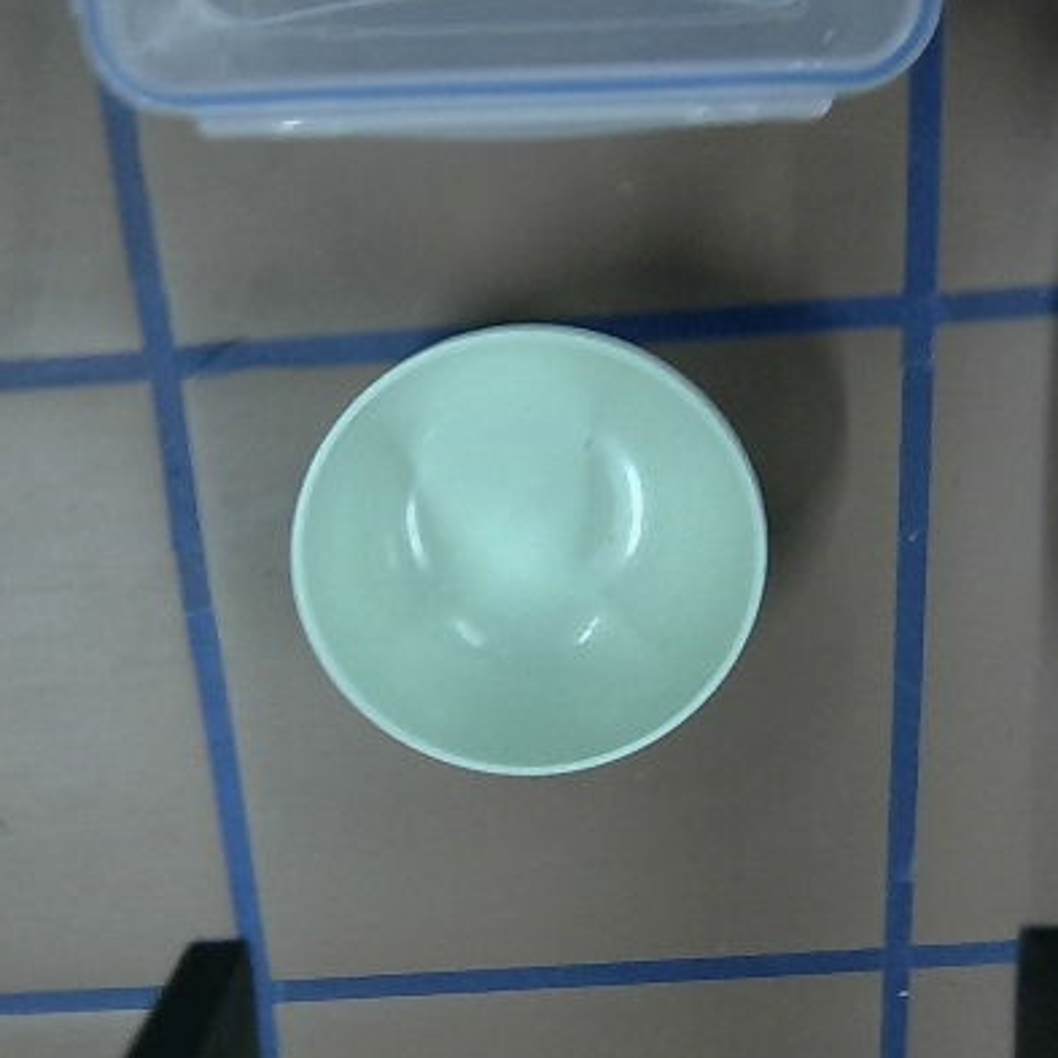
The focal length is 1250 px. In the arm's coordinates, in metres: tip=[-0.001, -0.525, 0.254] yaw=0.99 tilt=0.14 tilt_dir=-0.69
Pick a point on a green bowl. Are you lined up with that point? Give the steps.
Green bowl: at (526, 534)
Spot straight below the gripper: (583, 496)
Error right in the picture: about -0.019 m
Error up in the picture: about -0.013 m
Picture right, in the arm's axes = (cos(yaw), sin(yaw)) = (cos(0.99), sin(0.99)) = (0.549, 0.836)
Picture up, in the arm's axes = (-sin(yaw), cos(yaw)) = (-0.836, 0.549)
Move = error right * picture right + error up * picture up = -0.019 * (0.549, 0.836) + (-0.013) * (-0.836, 0.549) = (0.000, -0.023) m
New position = tip + move = (-0.001, -0.525) + (0.000, -0.023) = (-0.001, -0.548) m
Length of the move = sqrt(0.000^2 + (-0.023)^2) = 0.023 m
Lined up (within 0.02 m)? 0.023 >= 0.02, so no
